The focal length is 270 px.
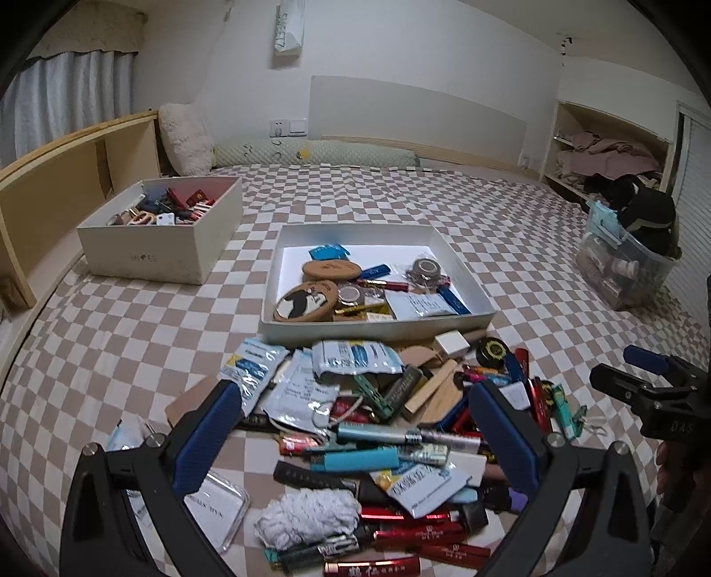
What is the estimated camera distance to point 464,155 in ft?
3.902

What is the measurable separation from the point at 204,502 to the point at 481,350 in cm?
36.6

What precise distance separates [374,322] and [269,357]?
0.130 m

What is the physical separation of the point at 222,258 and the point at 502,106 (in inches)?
59.14

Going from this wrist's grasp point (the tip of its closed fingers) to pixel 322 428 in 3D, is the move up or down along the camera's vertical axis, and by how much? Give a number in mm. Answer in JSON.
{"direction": "down", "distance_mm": 83}

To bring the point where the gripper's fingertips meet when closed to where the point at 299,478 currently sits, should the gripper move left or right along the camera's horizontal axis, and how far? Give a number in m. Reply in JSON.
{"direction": "left", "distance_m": 0.048}

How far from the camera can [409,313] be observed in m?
0.357

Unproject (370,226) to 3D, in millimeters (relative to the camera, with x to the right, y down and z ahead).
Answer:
(35, -156, 529)

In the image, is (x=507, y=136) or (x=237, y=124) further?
(x=507, y=136)

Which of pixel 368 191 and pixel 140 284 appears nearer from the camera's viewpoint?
pixel 140 284

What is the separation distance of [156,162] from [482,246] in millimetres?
1095

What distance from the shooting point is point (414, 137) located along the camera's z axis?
3.650ft

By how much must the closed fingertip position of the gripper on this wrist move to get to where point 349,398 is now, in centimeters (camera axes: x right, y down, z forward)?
(-0.3, 6.5, 14.5)

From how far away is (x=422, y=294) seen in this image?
410 millimetres

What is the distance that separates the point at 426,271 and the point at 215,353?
335mm

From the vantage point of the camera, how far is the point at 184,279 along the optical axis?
410 millimetres

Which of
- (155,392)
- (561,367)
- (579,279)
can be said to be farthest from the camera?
(579,279)

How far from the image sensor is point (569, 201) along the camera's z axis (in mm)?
1123

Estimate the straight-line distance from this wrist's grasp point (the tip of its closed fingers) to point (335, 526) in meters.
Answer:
0.142

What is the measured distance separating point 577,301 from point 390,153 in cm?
94.5

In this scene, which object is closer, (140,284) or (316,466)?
(316,466)

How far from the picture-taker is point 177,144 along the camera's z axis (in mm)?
689

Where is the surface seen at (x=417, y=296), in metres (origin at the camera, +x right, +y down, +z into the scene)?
(0.095, -0.011, 0.394)

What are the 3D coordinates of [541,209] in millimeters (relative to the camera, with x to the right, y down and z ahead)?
(796, -400, 902)

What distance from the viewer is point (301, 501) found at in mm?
169

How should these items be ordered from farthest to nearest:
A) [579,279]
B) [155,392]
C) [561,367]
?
[579,279] > [561,367] > [155,392]

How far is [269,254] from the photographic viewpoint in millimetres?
509
